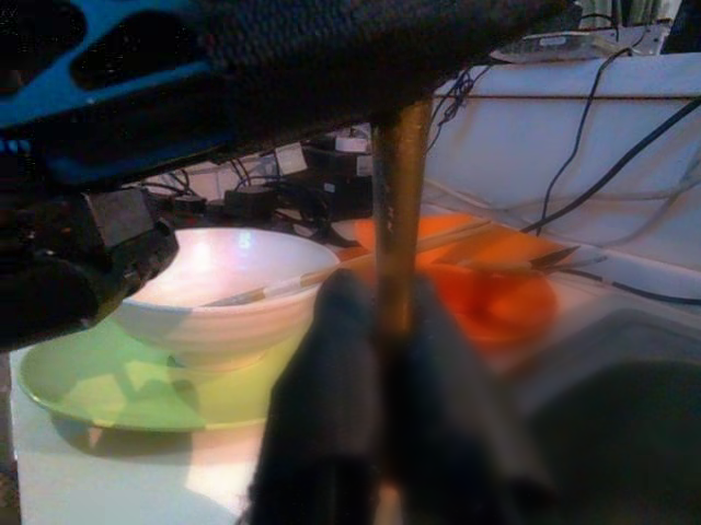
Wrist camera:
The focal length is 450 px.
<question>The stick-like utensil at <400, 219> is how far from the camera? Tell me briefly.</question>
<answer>I'd estimate 6.3cm.</answer>
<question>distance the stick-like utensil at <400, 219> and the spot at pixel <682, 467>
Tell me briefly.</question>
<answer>That's roughly 42.8cm.</answer>
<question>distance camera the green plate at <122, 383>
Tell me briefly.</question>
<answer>Maybe 26.5cm.</answer>
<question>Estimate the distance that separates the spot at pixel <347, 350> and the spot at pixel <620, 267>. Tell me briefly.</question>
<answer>Just about 50.1cm.</answer>
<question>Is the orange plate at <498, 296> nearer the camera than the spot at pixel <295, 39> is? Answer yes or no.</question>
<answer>no</answer>
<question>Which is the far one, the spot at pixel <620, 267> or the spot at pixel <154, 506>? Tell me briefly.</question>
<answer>The spot at pixel <620, 267> is further.</answer>
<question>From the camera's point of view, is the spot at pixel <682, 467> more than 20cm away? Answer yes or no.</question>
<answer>yes</answer>
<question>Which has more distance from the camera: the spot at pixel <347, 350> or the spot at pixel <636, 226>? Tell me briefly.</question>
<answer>Probably the spot at pixel <636, 226>.</answer>
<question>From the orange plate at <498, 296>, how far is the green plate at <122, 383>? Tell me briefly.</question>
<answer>My estimate is 29.5cm.</answer>
